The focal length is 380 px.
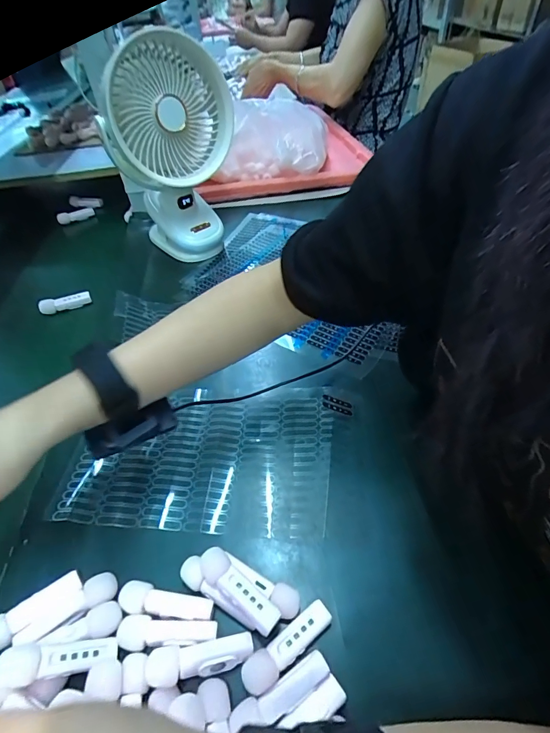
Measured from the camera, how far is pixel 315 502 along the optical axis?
1.008ft

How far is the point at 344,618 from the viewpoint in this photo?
0.865 feet

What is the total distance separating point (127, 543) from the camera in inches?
11.61

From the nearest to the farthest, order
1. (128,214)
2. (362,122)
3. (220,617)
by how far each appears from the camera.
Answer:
(220,617), (128,214), (362,122)

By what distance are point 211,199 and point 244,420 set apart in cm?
50.9

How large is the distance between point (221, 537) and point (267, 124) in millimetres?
677

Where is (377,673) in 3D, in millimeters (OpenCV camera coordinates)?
(64, 193, 240)

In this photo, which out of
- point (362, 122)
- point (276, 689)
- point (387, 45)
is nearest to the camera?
point (276, 689)

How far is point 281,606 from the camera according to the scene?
25.4 centimetres

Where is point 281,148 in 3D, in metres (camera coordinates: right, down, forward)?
(0.012, -0.401, 0.698)

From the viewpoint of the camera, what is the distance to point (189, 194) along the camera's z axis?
556 millimetres

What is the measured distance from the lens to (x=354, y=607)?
0.27 metres

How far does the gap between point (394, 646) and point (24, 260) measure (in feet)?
2.73

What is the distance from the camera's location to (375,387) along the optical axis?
403 millimetres

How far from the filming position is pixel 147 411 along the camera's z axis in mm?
297

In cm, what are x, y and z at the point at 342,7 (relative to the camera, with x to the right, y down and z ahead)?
(16.2, -85.3, 90.4)

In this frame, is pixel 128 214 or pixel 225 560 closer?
pixel 225 560

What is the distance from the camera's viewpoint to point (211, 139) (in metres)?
0.54

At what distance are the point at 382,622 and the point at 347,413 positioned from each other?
0.554 ft

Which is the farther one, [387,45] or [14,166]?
[387,45]

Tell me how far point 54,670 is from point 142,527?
9.9 cm

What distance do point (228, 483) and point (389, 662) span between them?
0.17 metres
